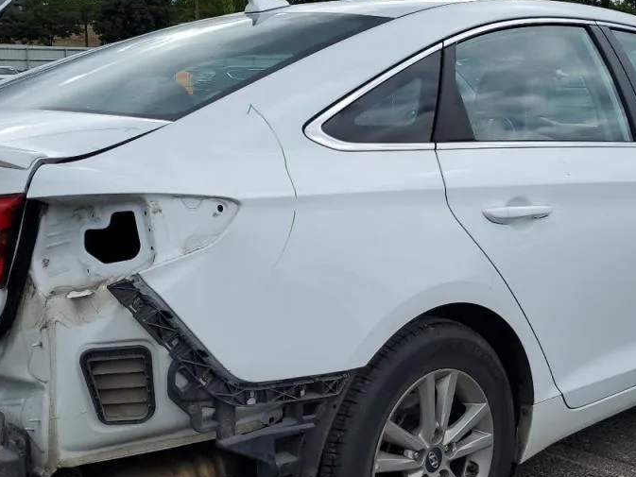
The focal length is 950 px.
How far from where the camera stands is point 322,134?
2360mm

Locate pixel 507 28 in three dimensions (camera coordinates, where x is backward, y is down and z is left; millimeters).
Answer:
(-2969, -649, -589)

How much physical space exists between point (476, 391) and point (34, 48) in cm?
4294

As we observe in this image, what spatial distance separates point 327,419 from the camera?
2262 millimetres

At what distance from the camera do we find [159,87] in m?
2.62

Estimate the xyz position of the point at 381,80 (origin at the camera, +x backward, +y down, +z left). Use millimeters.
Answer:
(-2541, -417, -168)

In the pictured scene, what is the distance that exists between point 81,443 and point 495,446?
47.6 inches

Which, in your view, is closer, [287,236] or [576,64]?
[287,236]

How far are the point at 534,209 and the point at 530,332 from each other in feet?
1.17

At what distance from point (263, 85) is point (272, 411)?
0.81 meters

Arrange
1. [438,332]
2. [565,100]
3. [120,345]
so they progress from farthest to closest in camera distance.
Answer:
[565,100] → [438,332] → [120,345]

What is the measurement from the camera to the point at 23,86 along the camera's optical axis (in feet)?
10.2

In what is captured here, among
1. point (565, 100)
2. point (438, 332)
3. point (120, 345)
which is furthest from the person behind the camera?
point (565, 100)

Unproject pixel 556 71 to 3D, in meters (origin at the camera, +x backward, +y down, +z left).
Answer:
(-3.11, -0.54, -0.78)

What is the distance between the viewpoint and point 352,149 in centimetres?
239

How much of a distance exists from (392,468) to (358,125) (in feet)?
2.91

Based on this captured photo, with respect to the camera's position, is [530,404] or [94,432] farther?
[530,404]

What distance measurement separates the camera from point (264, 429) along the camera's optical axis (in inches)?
85.9

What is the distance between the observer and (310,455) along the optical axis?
2256 mm

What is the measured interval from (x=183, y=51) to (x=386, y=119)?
79 centimetres

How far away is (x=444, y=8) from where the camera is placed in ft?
9.46

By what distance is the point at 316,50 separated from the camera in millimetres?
2584
